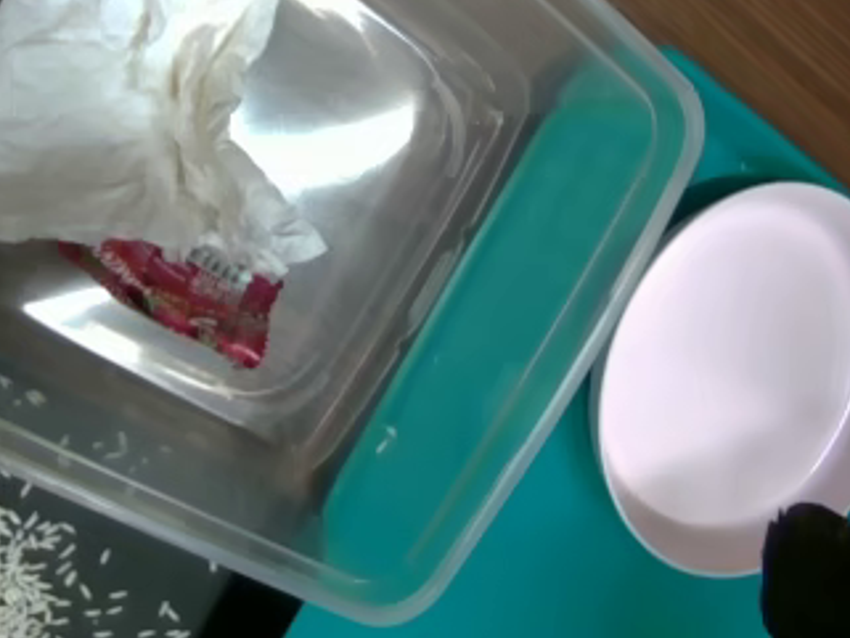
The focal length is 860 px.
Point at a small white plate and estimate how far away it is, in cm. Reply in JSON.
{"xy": [753, 374], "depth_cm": 41.6}
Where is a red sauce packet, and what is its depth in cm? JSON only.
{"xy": [199, 295], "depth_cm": 27.5}
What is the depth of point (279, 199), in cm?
28.5
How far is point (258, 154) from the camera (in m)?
0.317
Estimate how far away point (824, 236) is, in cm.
40.9
